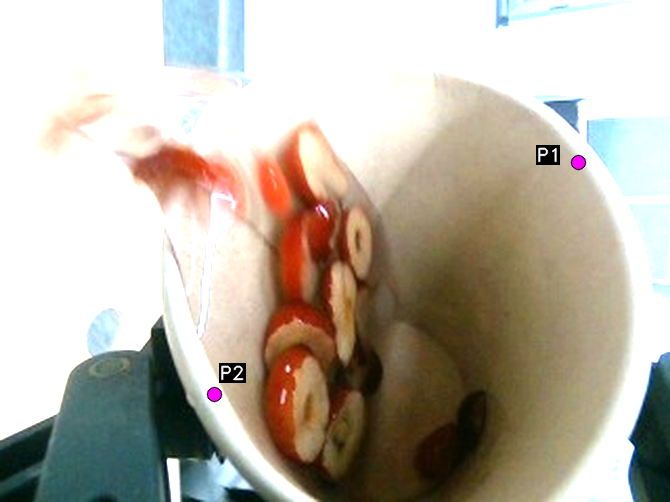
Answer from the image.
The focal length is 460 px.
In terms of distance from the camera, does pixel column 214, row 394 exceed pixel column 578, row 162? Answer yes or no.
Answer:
No
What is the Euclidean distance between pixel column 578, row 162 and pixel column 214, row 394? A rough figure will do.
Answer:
7 cm
